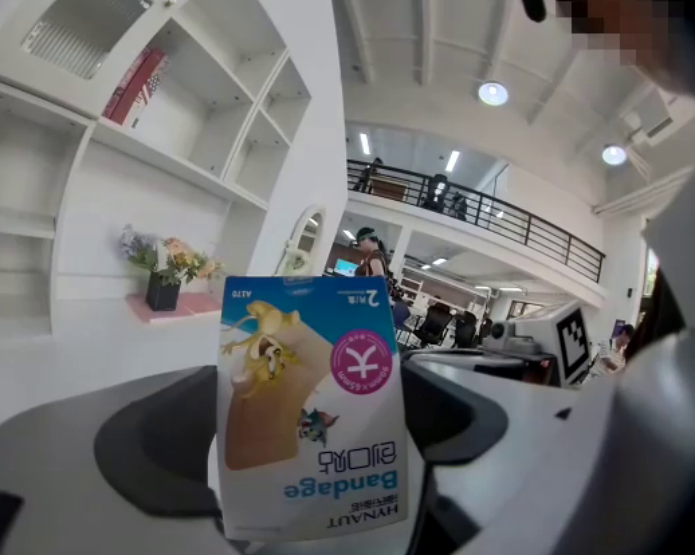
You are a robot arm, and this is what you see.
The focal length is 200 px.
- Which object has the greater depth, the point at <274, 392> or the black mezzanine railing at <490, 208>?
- The black mezzanine railing at <490, 208>.
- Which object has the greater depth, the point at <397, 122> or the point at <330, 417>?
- The point at <397, 122>.
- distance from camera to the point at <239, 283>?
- 3.7 inches.
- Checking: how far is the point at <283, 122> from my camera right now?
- 31.5 inches.
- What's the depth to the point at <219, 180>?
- 20.8 inches.
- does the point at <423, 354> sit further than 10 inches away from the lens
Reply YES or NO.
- NO.
